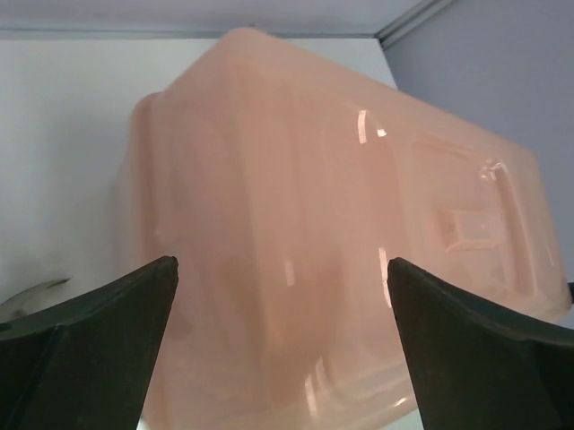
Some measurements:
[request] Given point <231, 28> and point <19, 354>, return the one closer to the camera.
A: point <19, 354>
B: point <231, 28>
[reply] A: point <19, 354>
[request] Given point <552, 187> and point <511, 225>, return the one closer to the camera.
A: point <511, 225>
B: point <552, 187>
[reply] A: point <511, 225>
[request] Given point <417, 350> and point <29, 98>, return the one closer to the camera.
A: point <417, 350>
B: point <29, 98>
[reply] A: point <417, 350>
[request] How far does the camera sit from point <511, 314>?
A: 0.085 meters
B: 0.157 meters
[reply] A: 0.085 meters
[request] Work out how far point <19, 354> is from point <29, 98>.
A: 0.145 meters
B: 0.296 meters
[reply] B: 0.296 meters
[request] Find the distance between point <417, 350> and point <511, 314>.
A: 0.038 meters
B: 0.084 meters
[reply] A: 0.038 meters
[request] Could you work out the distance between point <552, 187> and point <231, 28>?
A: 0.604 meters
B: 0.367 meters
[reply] A: 0.604 meters
